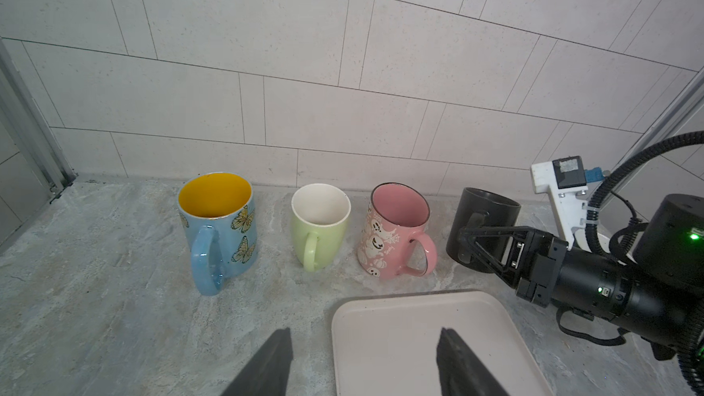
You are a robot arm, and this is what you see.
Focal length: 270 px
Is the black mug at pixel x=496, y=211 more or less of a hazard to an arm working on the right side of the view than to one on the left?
more
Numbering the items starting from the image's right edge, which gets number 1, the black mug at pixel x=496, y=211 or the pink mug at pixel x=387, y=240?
the black mug
